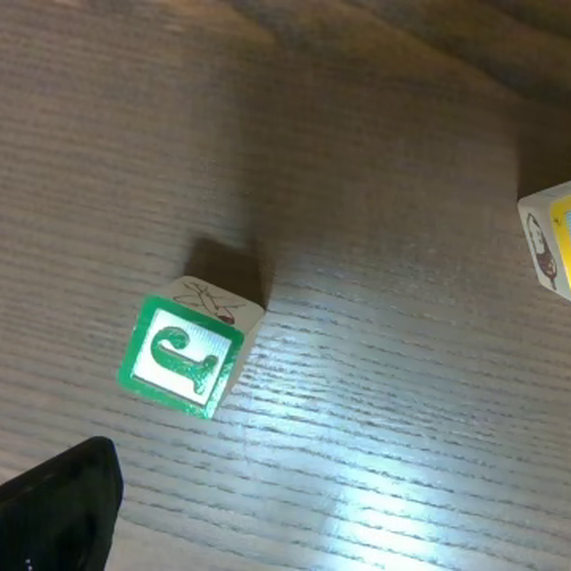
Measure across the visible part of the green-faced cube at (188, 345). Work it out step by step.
Real size ≈ 3.8 cm
Endpoints: (164, 403), (213, 286)
Apparent size = sqrt((213 - 164)^2 + (403 - 286)^2) = 127 px
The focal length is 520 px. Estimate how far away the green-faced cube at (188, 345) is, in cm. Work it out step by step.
Distance = focal length * real size / apparent size = 520 * 3.8 / 127 = 15.6 cm
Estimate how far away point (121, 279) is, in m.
0.173
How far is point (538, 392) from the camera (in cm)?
17.9
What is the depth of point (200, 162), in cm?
16.5
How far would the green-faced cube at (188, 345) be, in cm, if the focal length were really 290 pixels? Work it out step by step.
Distance = focal length * real size / apparent size = 290 * 3.8 / 127 = 8.7 cm
